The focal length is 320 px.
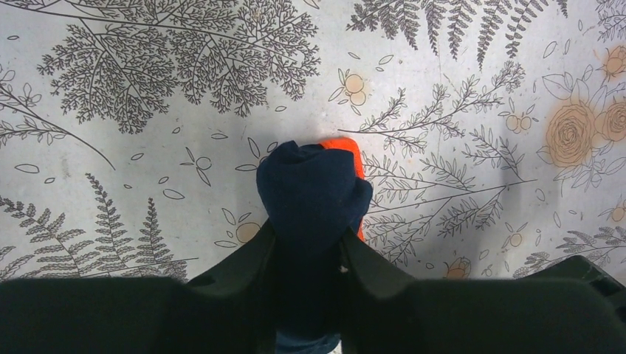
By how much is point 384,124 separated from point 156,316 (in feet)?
0.512

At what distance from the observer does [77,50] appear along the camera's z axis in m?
0.134

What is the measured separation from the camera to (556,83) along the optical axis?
0.196 m

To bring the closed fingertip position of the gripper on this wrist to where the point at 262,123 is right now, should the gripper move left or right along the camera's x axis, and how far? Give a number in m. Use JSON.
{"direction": "left", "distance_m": 0.024}

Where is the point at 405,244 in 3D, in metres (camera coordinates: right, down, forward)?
(0.054, 0.038, 0.188)

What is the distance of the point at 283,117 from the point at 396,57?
0.225 ft

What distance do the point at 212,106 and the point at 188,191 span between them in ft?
0.139

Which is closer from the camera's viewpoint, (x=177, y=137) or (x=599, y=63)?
(x=177, y=137)

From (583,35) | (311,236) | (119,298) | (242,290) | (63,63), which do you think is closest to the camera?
(119,298)

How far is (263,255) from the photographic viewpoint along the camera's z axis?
9.4 centimetres

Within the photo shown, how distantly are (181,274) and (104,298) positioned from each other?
0.138 m

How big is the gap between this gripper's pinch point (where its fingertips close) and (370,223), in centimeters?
4.6

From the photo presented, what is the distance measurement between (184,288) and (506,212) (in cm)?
21.4

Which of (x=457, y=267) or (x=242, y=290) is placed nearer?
(x=242, y=290)

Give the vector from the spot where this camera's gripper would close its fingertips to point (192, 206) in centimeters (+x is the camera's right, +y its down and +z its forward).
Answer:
(-5.8, -0.6, 0.6)

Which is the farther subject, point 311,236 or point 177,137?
point 177,137

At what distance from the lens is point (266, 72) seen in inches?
6.05

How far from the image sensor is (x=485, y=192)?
0.643ft

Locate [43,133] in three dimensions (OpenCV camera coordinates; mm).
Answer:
(-117, -20, 135)

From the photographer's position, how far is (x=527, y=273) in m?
0.215

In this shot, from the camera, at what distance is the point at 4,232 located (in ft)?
0.451

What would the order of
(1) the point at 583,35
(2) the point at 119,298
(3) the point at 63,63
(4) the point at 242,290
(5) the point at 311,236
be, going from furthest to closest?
(1) the point at 583,35 > (3) the point at 63,63 > (5) the point at 311,236 > (4) the point at 242,290 > (2) the point at 119,298

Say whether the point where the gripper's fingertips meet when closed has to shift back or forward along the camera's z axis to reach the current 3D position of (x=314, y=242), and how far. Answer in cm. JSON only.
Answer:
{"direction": "back", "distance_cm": 3.8}

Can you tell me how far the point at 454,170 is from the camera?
0.617 feet

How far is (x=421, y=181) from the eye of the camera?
7.23 inches

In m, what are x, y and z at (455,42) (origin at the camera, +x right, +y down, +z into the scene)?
(0.078, -0.077, 0.175)

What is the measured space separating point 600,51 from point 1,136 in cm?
32.8
